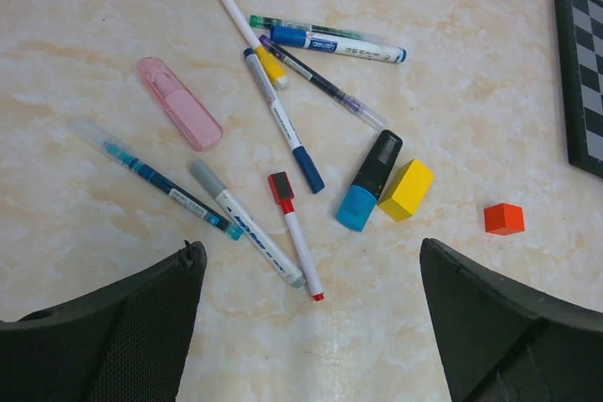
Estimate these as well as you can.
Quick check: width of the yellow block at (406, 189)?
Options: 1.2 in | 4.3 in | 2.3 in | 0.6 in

1.2 in

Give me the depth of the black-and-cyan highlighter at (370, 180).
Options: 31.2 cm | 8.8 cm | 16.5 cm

31.2 cm

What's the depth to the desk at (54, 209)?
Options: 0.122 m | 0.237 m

0.237 m

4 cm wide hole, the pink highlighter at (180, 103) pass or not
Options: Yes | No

Yes

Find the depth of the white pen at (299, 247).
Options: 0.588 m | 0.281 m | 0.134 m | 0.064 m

0.281 m

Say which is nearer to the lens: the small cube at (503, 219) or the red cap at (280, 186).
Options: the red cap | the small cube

the red cap

